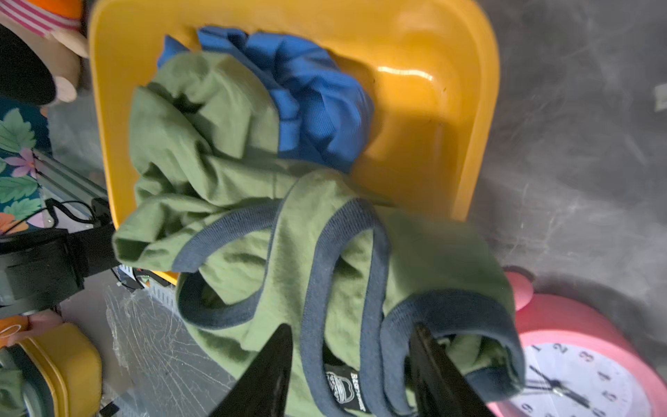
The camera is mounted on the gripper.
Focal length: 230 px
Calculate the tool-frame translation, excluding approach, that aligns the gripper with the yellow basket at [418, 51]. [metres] 0.051 m to the right, 0.104 m up
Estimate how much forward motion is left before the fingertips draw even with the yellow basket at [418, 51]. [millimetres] 133 mm
